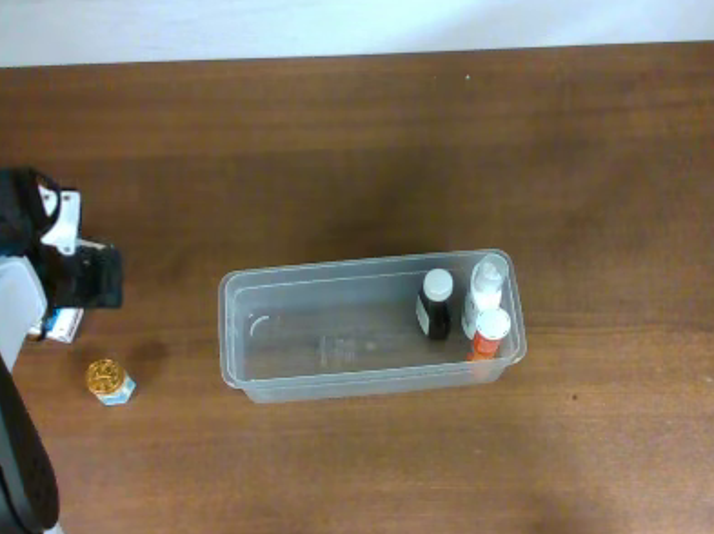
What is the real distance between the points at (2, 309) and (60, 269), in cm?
13.7
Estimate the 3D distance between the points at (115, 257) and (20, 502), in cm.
45.2
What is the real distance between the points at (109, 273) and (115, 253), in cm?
2.4
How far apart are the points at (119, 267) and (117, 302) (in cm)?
3.8
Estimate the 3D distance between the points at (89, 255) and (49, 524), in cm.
41.5
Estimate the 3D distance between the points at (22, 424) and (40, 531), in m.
0.068
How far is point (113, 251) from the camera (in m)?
0.907
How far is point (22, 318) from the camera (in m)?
0.646
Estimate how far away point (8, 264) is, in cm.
65.5
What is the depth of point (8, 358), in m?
0.592
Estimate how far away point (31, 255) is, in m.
0.696
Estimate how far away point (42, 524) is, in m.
0.508
